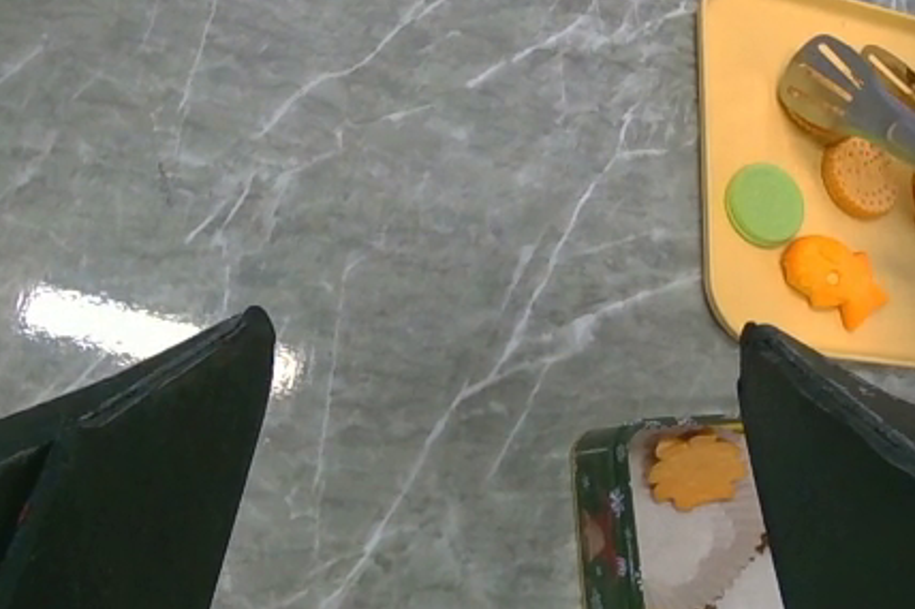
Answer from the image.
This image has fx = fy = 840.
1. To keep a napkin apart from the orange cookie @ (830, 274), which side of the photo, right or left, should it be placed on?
Left.
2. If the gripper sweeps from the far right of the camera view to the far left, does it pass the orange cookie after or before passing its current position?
Before.
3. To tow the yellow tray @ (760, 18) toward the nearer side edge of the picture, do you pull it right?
Yes.
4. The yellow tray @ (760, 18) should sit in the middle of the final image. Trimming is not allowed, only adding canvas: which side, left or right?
Right.
